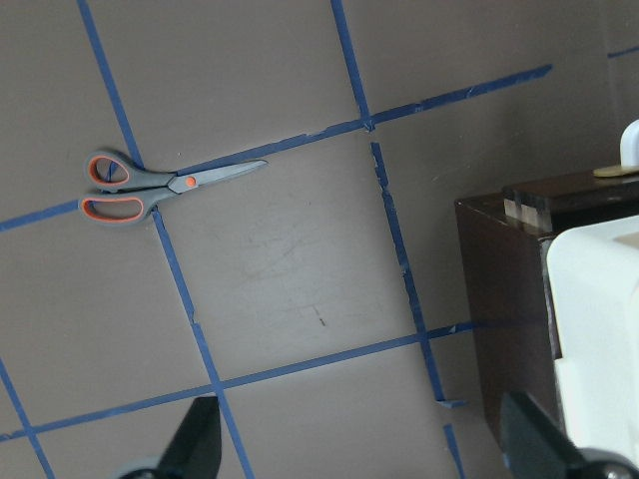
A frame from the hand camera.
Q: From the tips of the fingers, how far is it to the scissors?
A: 38.2cm
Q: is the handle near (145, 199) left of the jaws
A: yes
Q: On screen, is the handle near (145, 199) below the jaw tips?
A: no
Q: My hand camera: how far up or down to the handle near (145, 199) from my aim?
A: up by 6.7cm
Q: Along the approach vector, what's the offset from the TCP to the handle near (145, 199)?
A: 29.6cm
